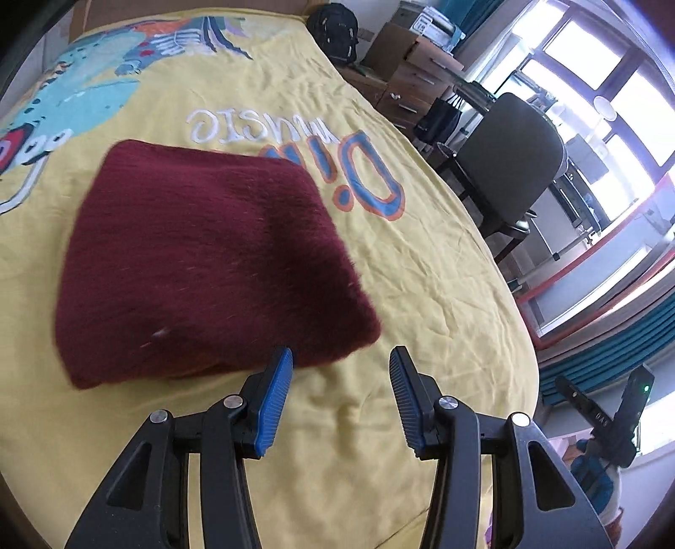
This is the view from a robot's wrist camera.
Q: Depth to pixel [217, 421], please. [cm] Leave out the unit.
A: 6.5
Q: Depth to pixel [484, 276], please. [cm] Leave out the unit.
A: 42.2
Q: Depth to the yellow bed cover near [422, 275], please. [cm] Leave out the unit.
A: 33.9
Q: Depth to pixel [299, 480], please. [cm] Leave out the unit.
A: 17.5
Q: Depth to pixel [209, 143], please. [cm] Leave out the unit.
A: 30.1
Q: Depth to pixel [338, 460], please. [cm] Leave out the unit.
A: 19.6
